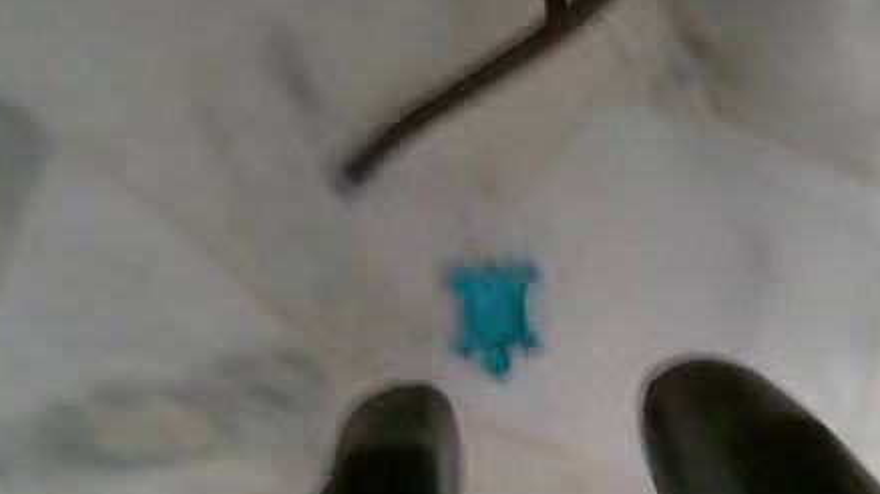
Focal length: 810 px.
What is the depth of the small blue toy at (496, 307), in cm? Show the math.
Physical size ≈ 9.3 cm
Edges: (492, 263), (503, 381)
Size in pixels = √((503 − 492)² + (381 − 263)²) = 119 px
Distance from the camera = focal length × physical size ÷ size in pixels = 810 × 9.3 ÷ 119 = 63.3 cm
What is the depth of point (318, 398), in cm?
64.9
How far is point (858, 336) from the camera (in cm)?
61.4
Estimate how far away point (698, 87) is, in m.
0.64
